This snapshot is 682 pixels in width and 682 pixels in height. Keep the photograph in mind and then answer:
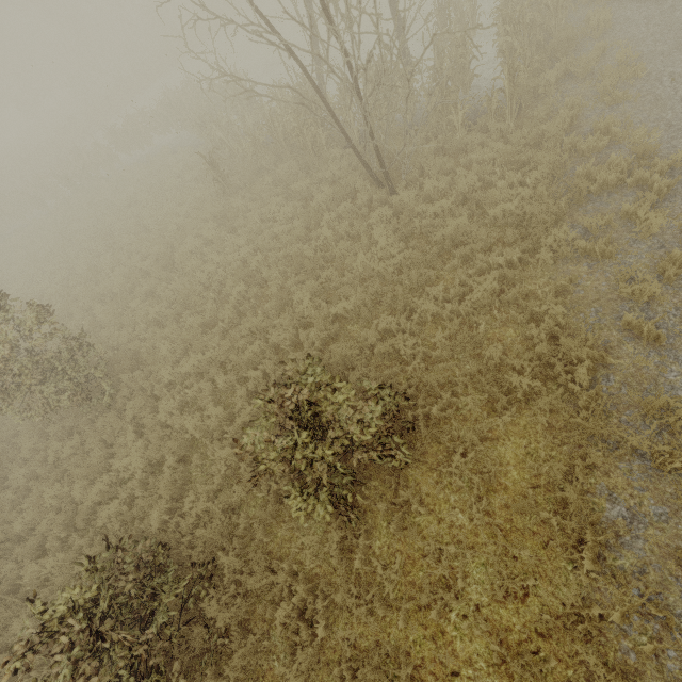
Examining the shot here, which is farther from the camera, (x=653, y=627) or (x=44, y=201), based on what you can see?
(x=44, y=201)

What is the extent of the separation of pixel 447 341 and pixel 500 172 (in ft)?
15.5

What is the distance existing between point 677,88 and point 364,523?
36.5 ft

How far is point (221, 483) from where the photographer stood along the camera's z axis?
6.99m

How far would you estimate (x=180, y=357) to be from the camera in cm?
959

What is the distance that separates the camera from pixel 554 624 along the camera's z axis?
165 inches

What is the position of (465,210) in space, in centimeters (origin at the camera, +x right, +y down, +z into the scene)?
(290, -305, 798)

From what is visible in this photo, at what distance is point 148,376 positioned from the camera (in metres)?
9.60

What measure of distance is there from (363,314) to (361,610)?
5133mm

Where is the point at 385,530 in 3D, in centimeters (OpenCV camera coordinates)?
(71, 302, 545)

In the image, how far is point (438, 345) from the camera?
21.3ft

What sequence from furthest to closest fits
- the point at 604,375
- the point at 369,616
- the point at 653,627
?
the point at 604,375, the point at 369,616, the point at 653,627

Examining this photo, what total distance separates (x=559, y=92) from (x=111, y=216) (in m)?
18.2

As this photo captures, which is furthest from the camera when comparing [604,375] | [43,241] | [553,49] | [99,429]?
[43,241]

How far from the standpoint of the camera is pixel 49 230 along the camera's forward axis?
1847 cm

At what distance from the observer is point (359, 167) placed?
10.4m

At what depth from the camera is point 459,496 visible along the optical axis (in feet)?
17.3

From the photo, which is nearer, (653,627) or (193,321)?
(653,627)

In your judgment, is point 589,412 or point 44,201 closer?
point 589,412

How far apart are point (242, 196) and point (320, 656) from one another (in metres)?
13.2

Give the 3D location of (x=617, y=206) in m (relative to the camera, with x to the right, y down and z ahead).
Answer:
(5.32, -2.59, 6.55)

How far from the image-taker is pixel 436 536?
5137mm
